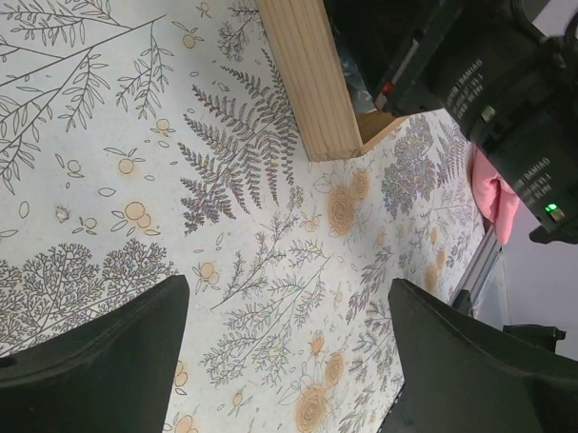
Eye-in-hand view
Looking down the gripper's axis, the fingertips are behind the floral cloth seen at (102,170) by 0.075 meters.
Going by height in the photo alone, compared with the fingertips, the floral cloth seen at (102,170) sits higher.
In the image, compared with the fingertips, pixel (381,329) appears lower.
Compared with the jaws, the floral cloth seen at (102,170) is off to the left.
